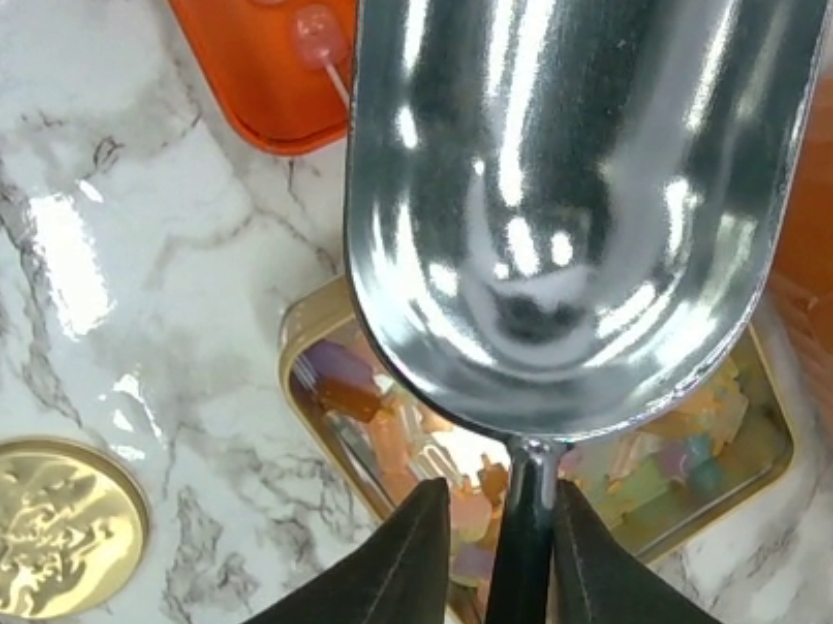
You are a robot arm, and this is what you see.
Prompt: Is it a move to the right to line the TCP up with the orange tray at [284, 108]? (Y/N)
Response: N

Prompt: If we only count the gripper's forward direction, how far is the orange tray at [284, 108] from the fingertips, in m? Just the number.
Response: 0.21

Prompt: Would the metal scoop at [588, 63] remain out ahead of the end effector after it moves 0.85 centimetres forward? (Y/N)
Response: Y

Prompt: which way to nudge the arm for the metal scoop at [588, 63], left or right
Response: right

